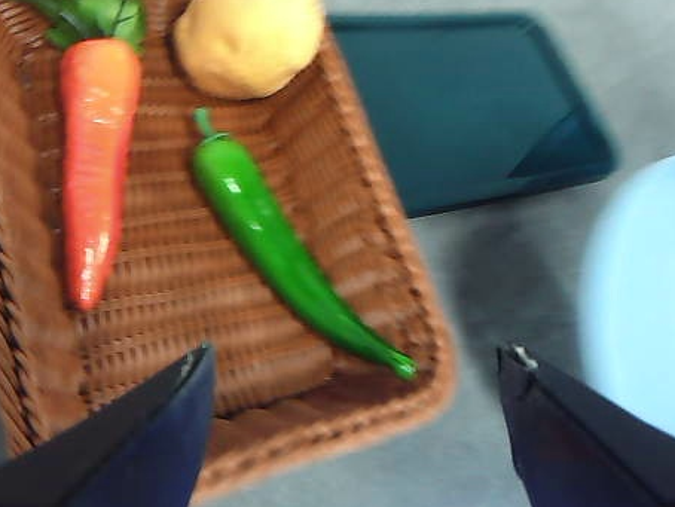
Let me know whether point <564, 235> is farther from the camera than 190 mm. yes
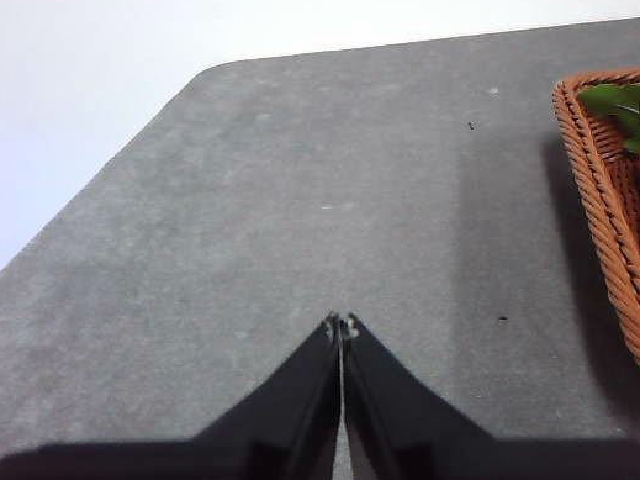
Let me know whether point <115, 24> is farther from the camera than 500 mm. yes
